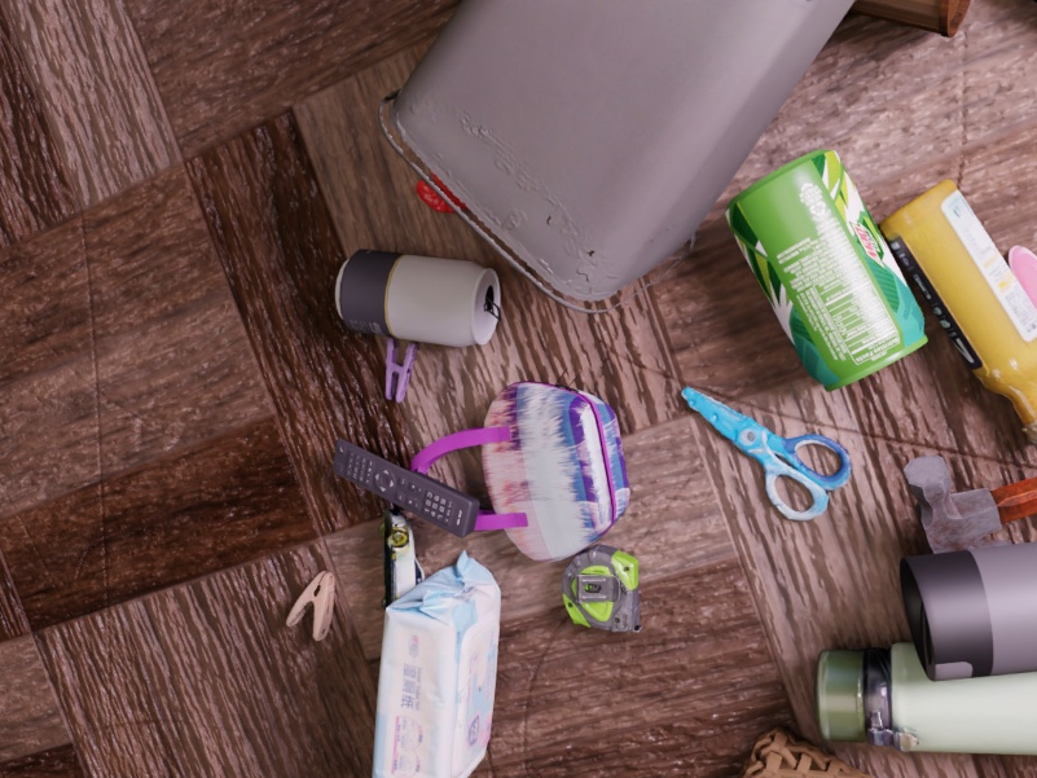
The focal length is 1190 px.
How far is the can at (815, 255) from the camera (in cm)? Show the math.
Opposite edges: (772, 172), (879, 370)
Actual size across the line of sight ≈ 15.0 cm
Size in the image = √((879 − 772)² + (370 − 172)²) = 225 px
Distance = focal length × actual size / size in the image = 1190 × 15.0 / 225 = 79.3 cm
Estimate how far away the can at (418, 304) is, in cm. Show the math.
Opposite edges: (335, 289), (501, 308)
Actual size across the line of sight ≈ 12.7 cm
Size in the image = √((501 − 335)² + (308 − 289)²) = 167 px
Distance = focal length × actual size / size in the image = 1190 × 12.7 / 167 = 90.5 cm
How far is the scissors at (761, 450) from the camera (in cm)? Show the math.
Opposite edges: (682, 397), (850, 458)
Actual size across the line of sight ≈ 13.0 cm
Size in the image = √((850 − 682)² + (458 − 397)²) = 179 px
Distance = focal length × actual size / size in the image = 1190 × 13.0 / 179 = 86.4 cm
